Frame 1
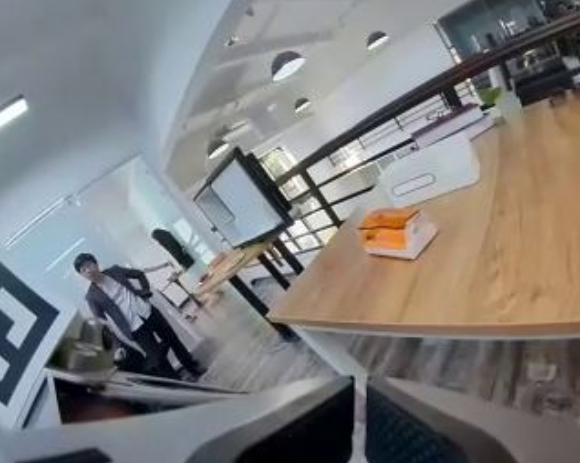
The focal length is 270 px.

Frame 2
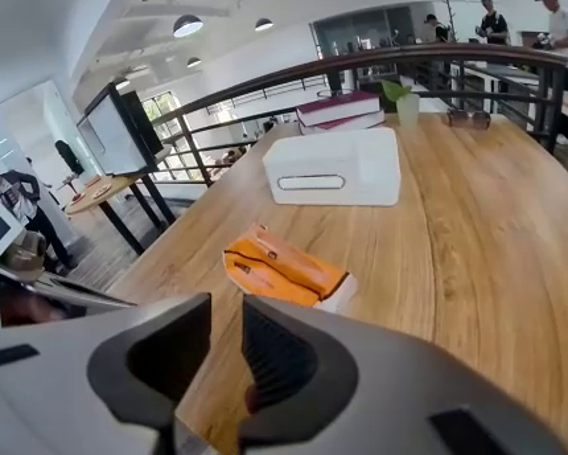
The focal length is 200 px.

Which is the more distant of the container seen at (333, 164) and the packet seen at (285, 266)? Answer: Farther: the container
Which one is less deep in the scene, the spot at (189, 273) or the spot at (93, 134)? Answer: That's the spot at (189, 273).
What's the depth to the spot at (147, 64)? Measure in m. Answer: 3.2 metres.
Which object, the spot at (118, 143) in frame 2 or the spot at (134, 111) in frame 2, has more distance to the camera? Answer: The more distant is the spot at (134, 111) in frame 2.
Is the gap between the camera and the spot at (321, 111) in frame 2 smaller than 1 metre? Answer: yep
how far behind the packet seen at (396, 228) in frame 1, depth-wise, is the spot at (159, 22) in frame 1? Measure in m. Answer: The spot at (159, 22) in frame 1 is 1.5 metres farther back.
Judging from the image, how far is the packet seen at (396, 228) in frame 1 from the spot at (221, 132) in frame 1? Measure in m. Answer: About 5.8 metres, straight-line.
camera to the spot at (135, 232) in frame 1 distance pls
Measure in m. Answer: Approximately 4.0 metres.
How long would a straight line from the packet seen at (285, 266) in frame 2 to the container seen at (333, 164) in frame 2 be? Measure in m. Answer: It comes to 0.2 metres.
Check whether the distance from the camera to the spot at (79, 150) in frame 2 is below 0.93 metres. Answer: nope
